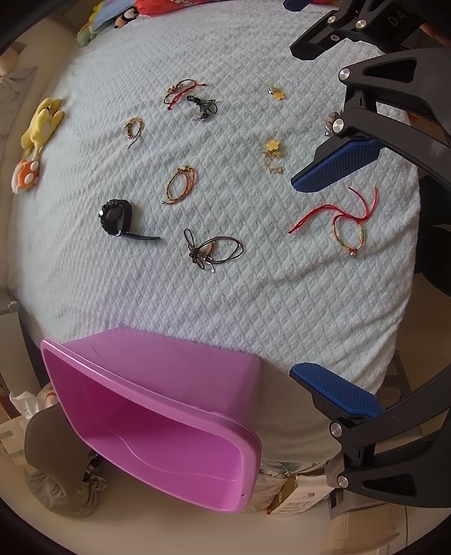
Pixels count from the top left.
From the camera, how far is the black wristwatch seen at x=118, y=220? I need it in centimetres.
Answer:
35.3
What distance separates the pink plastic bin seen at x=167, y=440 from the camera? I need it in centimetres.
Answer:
31.7
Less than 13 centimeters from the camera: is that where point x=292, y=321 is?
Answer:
nope
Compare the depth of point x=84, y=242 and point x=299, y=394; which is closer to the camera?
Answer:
point x=299, y=394
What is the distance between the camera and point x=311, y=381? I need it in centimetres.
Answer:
8.9
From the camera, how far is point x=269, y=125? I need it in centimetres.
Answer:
26.0
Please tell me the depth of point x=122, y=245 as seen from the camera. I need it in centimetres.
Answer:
36.5
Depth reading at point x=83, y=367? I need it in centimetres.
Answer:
18.4
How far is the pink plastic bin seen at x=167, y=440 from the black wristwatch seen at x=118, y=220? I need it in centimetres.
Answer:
44.3
